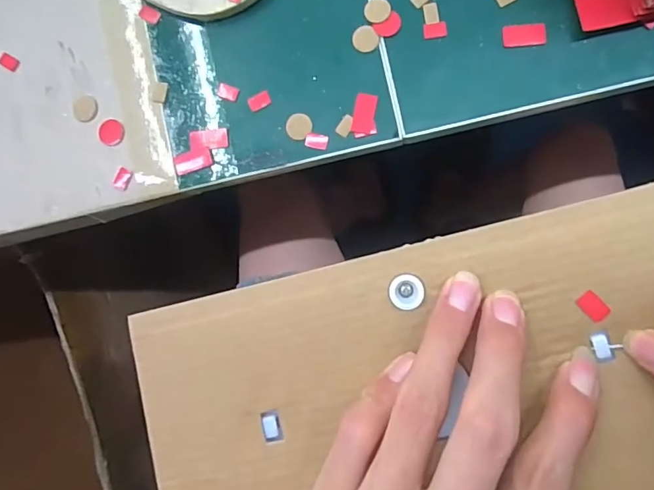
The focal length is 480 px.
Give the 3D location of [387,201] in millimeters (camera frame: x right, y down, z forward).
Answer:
(120, -89, 912)

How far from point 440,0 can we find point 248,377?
0.195 meters

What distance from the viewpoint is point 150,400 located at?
0.644 feet

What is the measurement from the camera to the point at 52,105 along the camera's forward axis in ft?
0.851

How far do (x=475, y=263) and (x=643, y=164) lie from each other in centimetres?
86.7

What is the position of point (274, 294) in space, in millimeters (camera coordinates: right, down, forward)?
(-19, 17, 182)

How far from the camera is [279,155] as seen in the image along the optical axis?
9.55 inches

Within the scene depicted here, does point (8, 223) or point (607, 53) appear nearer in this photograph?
point (607, 53)

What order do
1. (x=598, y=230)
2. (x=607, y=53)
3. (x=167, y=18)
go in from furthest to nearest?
(x=167, y=18)
(x=607, y=53)
(x=598, y=230)

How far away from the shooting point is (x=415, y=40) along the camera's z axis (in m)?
0.227

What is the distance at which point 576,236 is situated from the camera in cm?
17.0

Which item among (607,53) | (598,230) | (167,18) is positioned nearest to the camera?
(598,230)

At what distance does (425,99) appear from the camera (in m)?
0.229

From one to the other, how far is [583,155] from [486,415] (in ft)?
1.358

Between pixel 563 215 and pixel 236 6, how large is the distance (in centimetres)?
18.7

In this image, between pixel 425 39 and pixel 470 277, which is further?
pixel 425 39

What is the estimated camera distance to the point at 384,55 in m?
0.230

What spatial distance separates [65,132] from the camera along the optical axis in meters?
0.259

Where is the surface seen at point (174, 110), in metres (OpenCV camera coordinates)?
(-0.080, -0.072, 0.249)

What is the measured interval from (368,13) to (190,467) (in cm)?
21.5

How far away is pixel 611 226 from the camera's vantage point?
6.62 inches
